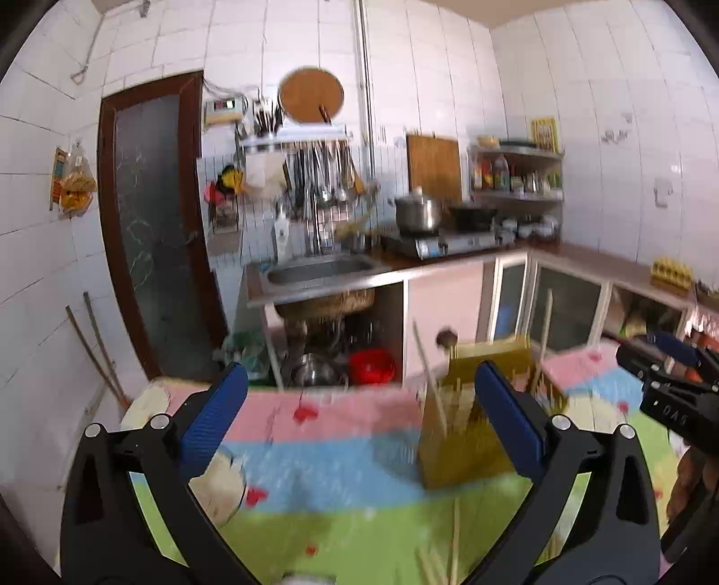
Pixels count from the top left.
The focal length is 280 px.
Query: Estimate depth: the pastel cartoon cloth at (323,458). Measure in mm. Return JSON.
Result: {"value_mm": 317}
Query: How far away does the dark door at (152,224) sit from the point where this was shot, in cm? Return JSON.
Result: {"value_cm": 114.7}
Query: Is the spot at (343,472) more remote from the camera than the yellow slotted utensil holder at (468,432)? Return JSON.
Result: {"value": true}
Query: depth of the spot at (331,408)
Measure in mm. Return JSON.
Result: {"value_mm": 406}
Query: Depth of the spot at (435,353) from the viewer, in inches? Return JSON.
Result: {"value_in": 56.4}
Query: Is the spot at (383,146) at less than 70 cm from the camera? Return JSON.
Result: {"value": false}
